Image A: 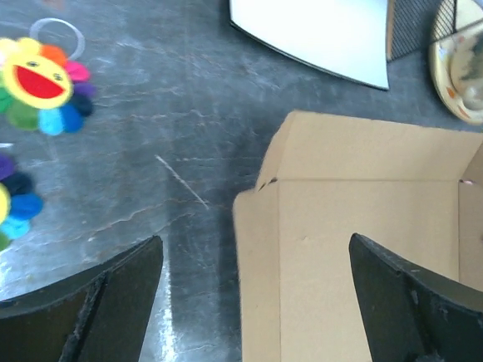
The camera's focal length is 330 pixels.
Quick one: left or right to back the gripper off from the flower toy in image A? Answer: right
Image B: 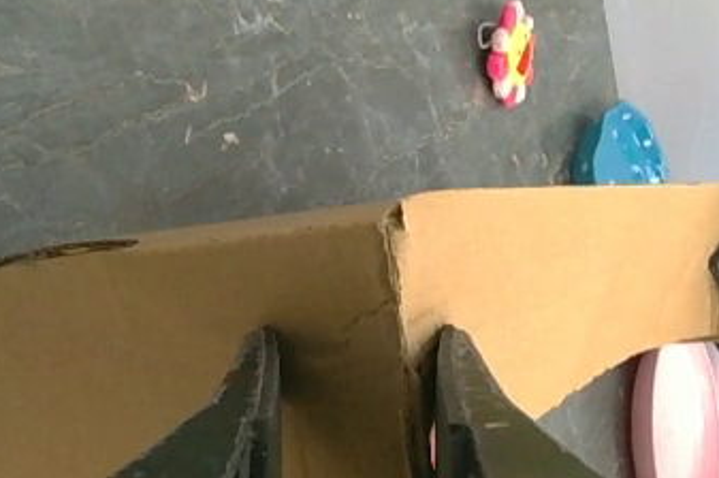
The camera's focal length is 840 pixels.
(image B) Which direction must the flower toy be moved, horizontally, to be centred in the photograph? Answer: left
